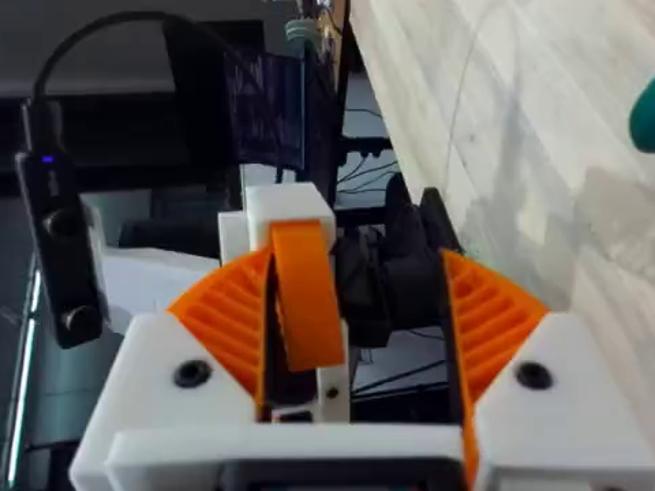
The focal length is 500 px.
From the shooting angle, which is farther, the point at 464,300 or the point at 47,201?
the point at 47,201

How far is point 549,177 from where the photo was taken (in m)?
0.291

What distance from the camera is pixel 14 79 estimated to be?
3006 millimetres

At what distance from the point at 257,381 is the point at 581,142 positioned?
0.739 feet

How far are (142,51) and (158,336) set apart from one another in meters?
3.316

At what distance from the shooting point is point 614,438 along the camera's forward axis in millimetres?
100

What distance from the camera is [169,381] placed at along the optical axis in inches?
4.59

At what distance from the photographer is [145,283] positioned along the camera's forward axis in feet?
1.037

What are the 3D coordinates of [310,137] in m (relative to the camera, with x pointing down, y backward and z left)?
(-0.244, -1.121, 0.037)

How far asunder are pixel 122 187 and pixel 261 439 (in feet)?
10.215

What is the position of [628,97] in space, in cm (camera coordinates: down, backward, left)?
(-6.9, -22.3, -14.0)

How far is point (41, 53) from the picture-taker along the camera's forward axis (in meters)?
2.939

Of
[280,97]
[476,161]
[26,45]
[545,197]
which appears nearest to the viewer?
[545,197]

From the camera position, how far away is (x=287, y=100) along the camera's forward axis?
1.134 m

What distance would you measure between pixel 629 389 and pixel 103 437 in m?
0.240

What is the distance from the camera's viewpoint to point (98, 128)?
2955mm

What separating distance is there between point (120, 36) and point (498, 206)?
316.1 cm

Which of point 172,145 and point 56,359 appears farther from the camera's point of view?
point 56,359

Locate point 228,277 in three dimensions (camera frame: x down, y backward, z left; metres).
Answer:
(0.010, -0.155, 0.030)

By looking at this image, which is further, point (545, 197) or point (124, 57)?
point (124, 57)

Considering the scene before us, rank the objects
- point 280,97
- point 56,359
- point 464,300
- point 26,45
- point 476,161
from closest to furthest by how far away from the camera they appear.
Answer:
point 464,300 < point 476,161 < point 280,97 < point 26,45 < point 56,359

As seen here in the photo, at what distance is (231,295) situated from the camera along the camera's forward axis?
0.486 ft

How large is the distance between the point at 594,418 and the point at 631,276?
0.158m
